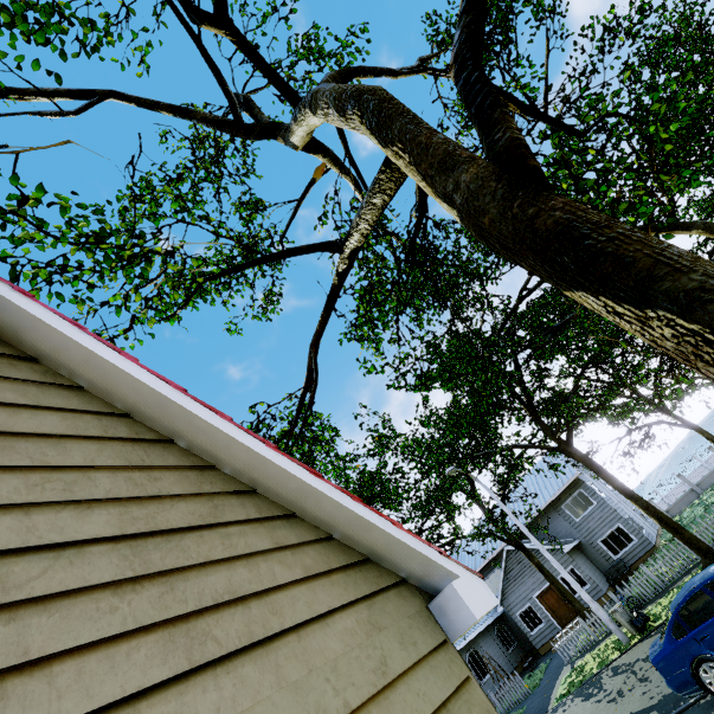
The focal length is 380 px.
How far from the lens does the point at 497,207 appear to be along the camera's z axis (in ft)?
6.93

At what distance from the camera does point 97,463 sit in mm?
2346

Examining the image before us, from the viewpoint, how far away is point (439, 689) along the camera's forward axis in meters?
2.44

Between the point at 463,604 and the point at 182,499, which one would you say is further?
the point at 463,604

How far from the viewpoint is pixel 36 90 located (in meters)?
6.04

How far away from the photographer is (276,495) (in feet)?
9.79

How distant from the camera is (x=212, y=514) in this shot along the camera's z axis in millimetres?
2543

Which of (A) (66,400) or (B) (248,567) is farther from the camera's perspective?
(A) (66,400)

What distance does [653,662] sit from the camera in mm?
7607

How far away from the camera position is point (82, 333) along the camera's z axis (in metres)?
2.80

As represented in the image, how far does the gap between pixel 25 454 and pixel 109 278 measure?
11.4 ft

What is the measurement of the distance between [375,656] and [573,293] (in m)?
2.47

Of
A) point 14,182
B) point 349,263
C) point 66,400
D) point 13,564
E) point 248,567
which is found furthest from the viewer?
point 349,263

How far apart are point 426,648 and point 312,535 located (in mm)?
1122

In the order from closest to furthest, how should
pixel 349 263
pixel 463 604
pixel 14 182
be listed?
pixel 463 604 → pixel 14 182 → pixel 349 263

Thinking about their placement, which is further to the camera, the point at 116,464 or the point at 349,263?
the point at 349,263

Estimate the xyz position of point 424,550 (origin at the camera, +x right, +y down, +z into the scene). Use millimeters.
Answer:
(568, 1616, 3132)

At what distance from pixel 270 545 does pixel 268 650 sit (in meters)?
0.65

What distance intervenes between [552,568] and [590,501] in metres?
5.68

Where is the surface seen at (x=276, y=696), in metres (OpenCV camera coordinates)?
(-0.40, 1.69, 1.86)

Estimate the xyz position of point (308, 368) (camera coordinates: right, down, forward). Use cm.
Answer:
(-88, 22, 694)

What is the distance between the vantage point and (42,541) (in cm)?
183

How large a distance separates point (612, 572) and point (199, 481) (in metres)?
32.1
